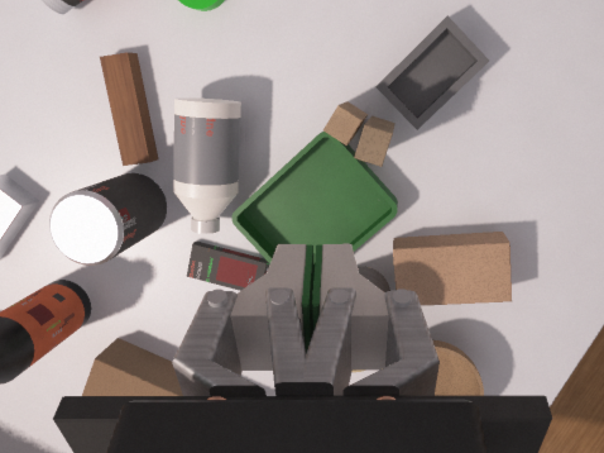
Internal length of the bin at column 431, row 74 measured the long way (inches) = 3 inches
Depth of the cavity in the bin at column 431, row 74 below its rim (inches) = 1 inch
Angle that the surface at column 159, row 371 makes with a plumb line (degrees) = 0 deg
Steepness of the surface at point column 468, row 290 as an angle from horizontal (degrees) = 0 deg
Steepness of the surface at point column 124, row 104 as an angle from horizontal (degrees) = 0 deg
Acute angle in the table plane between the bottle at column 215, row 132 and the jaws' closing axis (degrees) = 86 deg
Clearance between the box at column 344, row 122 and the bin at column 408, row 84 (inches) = 1 inch
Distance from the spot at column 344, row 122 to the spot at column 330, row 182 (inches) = 4 inches
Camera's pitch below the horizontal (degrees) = 72 deg
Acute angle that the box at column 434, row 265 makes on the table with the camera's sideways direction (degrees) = 6 deg
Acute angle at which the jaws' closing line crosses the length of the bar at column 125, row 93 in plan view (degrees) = 82 deg
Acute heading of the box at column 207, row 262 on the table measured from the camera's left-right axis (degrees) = 12 deg
